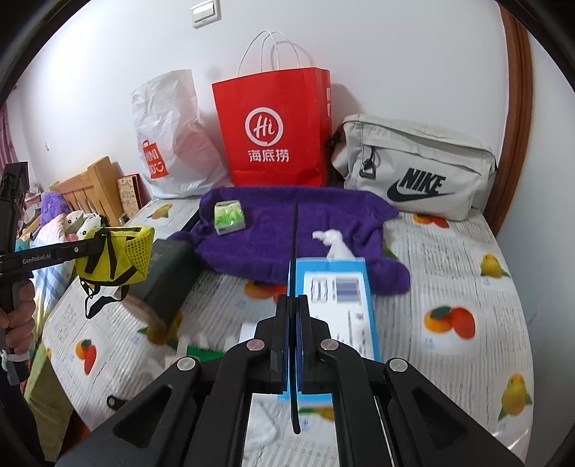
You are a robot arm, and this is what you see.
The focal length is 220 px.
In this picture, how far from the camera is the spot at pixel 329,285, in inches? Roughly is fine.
9 in
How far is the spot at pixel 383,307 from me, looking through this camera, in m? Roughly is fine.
0.26 m
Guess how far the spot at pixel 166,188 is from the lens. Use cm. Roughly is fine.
49 cm
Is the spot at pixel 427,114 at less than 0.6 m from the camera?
Yes
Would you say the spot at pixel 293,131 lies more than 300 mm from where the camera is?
Yes
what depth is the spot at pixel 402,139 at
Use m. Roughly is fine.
0.34 m
